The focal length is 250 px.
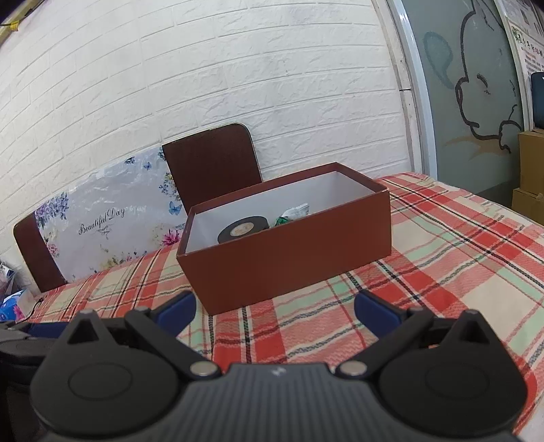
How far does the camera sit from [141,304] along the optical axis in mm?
381

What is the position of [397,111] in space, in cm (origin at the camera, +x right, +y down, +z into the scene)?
(35.5, -36.8, 62.8)

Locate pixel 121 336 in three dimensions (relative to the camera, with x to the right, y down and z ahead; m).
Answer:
(-0.058, 0.038, 0.076)

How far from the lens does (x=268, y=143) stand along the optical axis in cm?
59.7

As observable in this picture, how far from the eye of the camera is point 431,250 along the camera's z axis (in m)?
0.321

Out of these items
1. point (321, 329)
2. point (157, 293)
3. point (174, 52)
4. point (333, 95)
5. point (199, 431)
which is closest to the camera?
point (199, 431)

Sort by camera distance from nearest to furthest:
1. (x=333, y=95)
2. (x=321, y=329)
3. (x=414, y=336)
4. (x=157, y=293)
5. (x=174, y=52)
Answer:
(x=414, y=336)
(x=321, y=329)
(x=157, y=293)
(x=174, y=52)
(x=333, y=95)

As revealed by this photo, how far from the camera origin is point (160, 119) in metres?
0.516

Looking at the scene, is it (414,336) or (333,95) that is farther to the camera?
(333,95)

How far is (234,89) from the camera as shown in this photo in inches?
20.86

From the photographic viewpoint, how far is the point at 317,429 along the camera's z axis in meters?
0.037

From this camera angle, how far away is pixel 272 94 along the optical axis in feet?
1.811

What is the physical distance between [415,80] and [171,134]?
27.46 inches

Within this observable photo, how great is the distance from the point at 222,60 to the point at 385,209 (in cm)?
51.0

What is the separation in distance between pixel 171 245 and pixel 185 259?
0.334 metres

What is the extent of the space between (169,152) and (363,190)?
1.443ft

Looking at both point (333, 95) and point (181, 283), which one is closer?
point (181, 283)

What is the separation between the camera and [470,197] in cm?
40.6

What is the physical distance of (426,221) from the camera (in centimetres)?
38.8

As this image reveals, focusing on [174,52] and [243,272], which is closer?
[243,272]

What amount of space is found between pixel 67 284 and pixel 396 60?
3.870ft

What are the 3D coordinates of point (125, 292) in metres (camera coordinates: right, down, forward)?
(-0.304, 0.115, 0.430)

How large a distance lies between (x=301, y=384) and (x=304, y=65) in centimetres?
67.6
